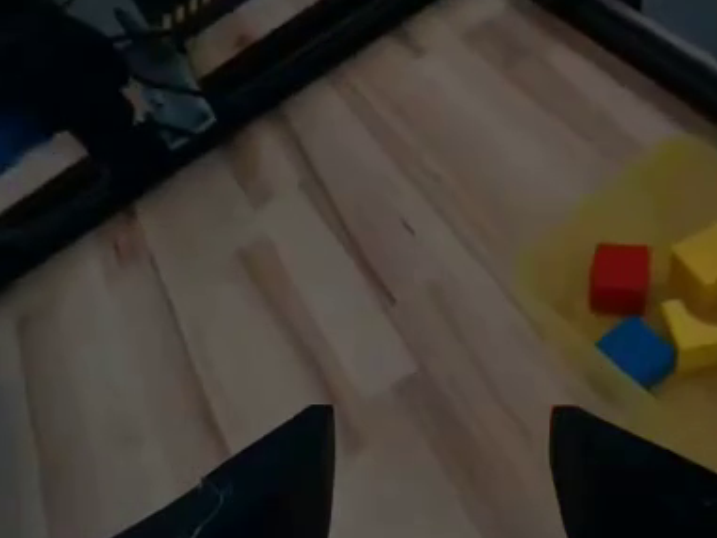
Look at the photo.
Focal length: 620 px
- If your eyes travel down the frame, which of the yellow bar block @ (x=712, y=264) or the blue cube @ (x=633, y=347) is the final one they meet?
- The blue cube.
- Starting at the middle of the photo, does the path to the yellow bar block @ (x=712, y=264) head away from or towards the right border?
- Towards.
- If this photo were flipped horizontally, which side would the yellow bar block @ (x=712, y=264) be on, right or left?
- Left.
